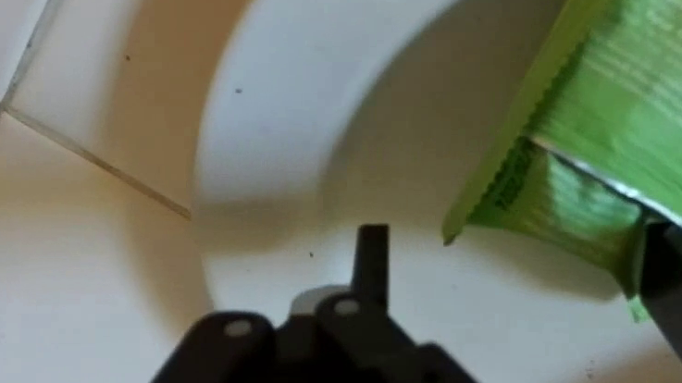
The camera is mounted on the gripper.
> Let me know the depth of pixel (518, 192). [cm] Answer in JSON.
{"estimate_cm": 17}
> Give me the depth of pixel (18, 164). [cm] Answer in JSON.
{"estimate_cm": 21}
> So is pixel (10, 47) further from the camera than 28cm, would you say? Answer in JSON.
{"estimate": false}
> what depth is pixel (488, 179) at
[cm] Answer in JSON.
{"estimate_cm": 17}
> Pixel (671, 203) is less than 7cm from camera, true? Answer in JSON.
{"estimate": false}
